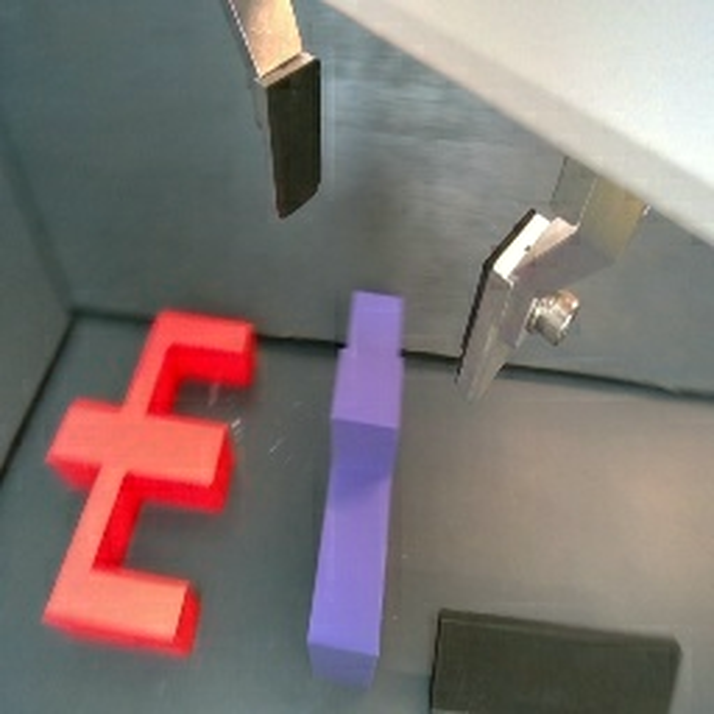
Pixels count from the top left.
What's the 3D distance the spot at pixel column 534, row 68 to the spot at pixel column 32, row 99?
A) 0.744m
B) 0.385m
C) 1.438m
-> B
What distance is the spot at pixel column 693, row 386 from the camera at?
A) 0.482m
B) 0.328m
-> B
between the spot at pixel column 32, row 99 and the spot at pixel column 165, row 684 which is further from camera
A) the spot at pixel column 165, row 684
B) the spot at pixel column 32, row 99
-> B
